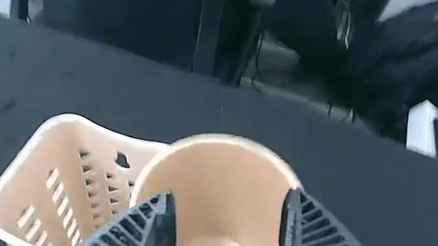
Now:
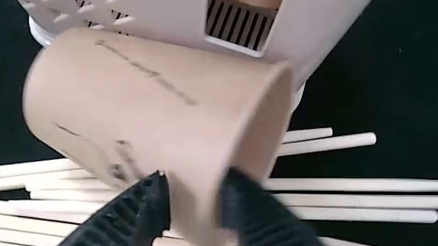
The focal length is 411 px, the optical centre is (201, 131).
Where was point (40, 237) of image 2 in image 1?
out of view
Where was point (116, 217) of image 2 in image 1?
on the gripper
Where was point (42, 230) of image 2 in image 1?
out of view
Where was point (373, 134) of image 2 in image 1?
out of view
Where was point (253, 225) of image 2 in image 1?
on the gripper
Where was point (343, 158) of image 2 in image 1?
out of view
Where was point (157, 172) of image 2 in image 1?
out of view
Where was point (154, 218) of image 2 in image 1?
on the gripper
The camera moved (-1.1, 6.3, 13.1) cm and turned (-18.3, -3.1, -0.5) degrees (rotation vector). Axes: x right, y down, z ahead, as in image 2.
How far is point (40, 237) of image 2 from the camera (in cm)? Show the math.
In image 1: out of view, so can't triangulate
Depth: about 18.2 cm
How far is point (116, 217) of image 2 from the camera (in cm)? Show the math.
In image 1: it moves with the camera, so can't triangulate
Depth: about 10.8 cm
